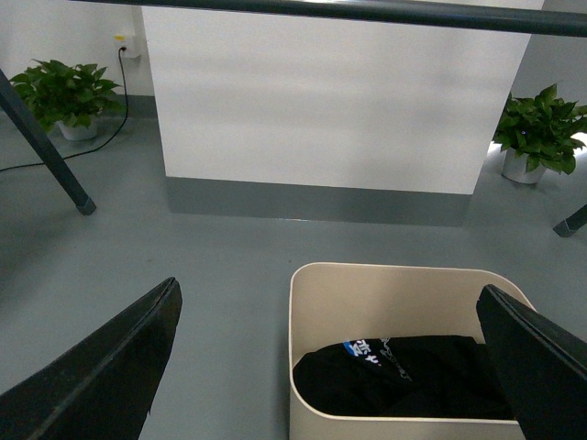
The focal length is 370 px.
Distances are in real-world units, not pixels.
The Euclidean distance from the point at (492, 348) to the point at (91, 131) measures 172.9 cm.
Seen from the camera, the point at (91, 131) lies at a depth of 151.3 cm.
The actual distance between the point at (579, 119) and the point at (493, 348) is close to 157.9 cm.
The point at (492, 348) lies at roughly 9.3 cm from the camera.
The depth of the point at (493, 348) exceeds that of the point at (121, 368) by 2.1 cm.
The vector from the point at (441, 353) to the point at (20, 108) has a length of 100.9 cm.
